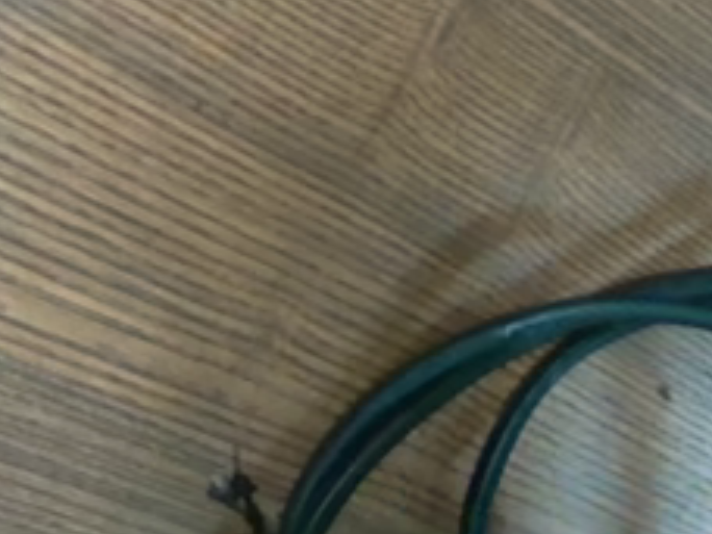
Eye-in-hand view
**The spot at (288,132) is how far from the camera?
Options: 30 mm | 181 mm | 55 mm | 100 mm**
181 mm

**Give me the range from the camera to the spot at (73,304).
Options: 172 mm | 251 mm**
172 mm

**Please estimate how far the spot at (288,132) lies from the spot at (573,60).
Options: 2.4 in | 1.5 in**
2.4 in

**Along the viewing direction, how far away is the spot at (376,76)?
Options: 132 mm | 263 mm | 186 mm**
186 mm

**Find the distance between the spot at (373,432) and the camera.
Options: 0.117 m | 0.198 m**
0.198 m

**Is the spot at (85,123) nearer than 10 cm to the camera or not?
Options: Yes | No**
No

